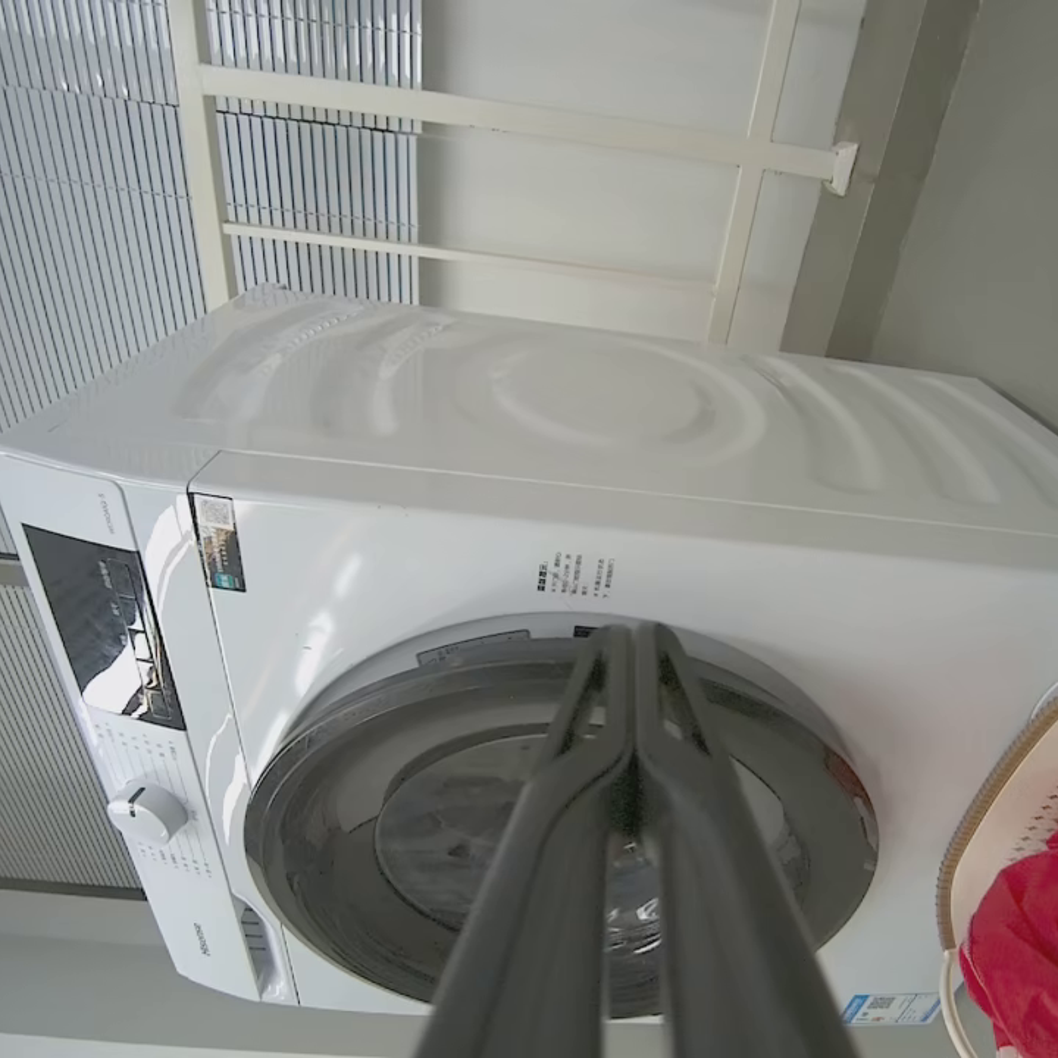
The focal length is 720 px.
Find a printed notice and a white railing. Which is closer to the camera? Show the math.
Printed notice: at (575, 575), depth ≈ 46.0 cm
White railing: at (751, 152), depth ≈ 115.4 cm
Comparison: 46.0 < 115.4
Answer: printed notice
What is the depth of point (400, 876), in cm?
61.0
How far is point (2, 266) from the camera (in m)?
1.227
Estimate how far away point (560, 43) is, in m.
1.127
